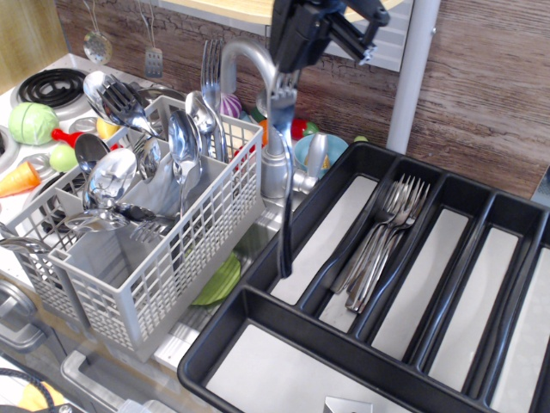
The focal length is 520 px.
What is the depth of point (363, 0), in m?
0.282
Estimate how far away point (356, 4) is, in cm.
27.7
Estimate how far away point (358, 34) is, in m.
0.293
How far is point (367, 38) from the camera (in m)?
0.285
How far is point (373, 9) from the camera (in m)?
0.278
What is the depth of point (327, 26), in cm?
30.0
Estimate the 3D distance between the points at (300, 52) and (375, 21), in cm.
5.5
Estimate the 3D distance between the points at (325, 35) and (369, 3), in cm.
3.3
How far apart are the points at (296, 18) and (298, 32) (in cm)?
1.8
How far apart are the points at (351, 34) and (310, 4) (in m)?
0.033
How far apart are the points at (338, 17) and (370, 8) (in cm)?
2.6
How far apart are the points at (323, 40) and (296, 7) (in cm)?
2.7
